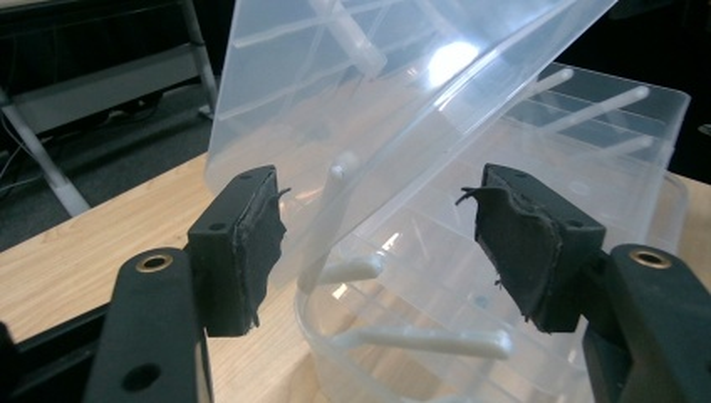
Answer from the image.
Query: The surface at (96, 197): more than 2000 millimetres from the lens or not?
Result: no
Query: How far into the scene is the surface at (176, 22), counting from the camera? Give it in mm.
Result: approximately 1659 millimetres
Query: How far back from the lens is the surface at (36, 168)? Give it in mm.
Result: approximately 1527 millimetres
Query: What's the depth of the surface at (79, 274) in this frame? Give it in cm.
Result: approximately 36.9 centimetres
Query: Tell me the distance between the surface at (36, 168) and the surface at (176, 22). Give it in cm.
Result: approximately 87.7 centimetres
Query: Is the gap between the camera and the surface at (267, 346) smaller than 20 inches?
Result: yes
